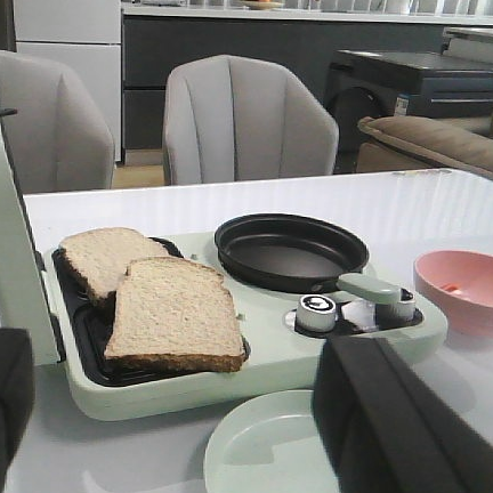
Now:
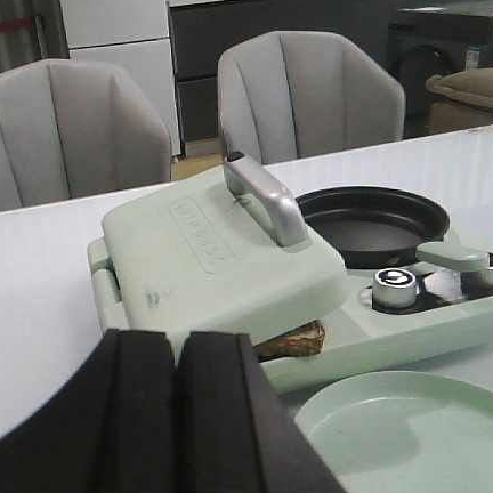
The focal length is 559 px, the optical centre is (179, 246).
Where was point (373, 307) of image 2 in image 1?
[295, 329]
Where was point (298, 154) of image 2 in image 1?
[235, 176]
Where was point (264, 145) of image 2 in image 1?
[204, 164]
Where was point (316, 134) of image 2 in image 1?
[255, 159]
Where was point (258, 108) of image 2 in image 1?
[202, 127]
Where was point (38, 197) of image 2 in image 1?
out of view
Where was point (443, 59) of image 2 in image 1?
[375, 103]
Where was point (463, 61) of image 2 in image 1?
[393, 107]
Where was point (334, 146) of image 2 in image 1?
[270, 172]
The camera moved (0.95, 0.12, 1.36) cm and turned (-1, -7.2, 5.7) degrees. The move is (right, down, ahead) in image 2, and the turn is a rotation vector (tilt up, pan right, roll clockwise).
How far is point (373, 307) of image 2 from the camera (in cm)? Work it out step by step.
In image 1: (295, 329)
Lens distortion: small
With the camera's turn undone = (295, 329) rotated by (1, 7.2, -5.7) degrees = (378, 306)
Shift in x = 378 − 373 = 5 px, too small to triangulate
Depth ≈ 45.8 cm
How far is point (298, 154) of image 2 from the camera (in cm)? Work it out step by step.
In image 1: (235, 176)
Lens distortion: small
With the camera's turn undone = (235, 176) rotated by (1, 7.2, -5.7) degrees = (299, 156)
Shift in y = 156 − 154 = 2 px, too small to triangulate
Depth ≈ 146.5 cm
